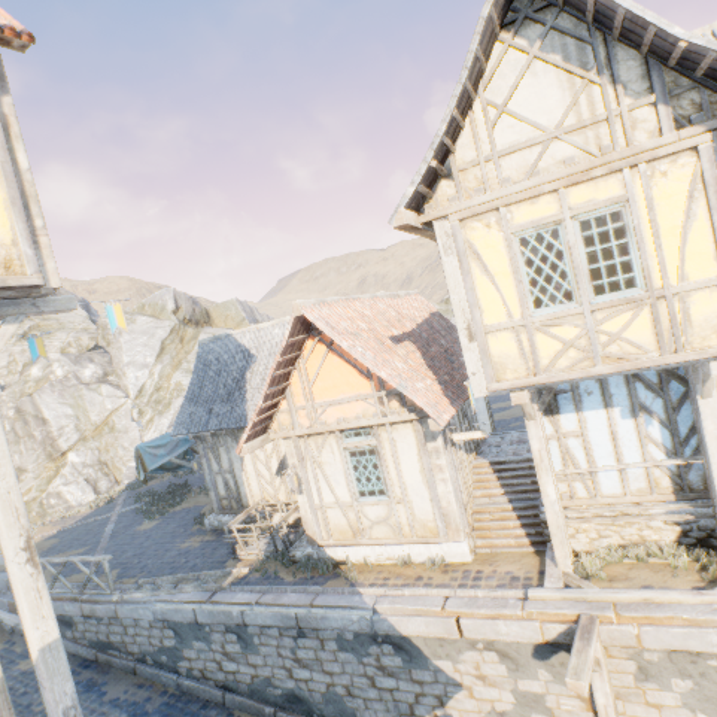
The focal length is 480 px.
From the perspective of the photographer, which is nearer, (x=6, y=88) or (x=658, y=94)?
(x=6, y=88)

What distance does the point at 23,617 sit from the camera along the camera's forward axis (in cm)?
564

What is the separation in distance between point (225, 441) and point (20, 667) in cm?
794

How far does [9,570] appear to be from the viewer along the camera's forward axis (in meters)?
5.60

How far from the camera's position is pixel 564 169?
22.9 ft

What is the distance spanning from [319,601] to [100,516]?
15.5 metres

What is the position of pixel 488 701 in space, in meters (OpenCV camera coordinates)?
(2.37, 6.28, 8.89)

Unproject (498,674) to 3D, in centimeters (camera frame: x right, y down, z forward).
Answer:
(252, 568, 873)

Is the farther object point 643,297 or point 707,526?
point 707,526

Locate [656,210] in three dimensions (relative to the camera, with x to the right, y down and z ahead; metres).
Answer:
(4.20, -2.08, 6.71)

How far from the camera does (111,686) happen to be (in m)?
12.3

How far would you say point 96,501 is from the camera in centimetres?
2360

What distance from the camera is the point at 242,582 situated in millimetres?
12105

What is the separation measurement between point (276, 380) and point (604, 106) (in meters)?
7.93

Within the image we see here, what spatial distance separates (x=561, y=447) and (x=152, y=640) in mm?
11080

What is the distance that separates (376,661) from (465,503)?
3740mm

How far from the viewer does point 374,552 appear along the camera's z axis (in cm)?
1141

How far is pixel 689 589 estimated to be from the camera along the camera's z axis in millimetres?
7762

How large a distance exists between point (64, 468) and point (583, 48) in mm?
37598

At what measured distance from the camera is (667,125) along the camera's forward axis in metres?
6.44

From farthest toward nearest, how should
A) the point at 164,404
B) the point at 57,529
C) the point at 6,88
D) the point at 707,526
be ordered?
the point at 164,404 → the point at 57,529 → the point at 707,526 → the point at 6,88

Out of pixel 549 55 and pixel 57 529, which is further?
pixel 57 529

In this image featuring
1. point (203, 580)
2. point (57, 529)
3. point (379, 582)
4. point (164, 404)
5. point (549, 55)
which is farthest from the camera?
point (164, 404)
